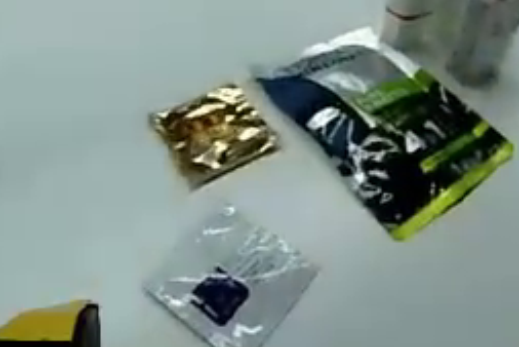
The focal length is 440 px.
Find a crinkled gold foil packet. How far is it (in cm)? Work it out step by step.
Pixel: (214, 132)
Edges: (171, 153), (256, 110)
Size in the image = √((256 − 171)² + (153 − 110)²) = 95 px
Physical size ≈ 6.0 cm
Depth = focal length × physical size ÷ size in the image = 440 × 6.0 ÷ 95 = 27.8 cm
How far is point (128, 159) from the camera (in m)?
0.237
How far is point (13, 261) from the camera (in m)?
0.178
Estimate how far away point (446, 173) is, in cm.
25.3
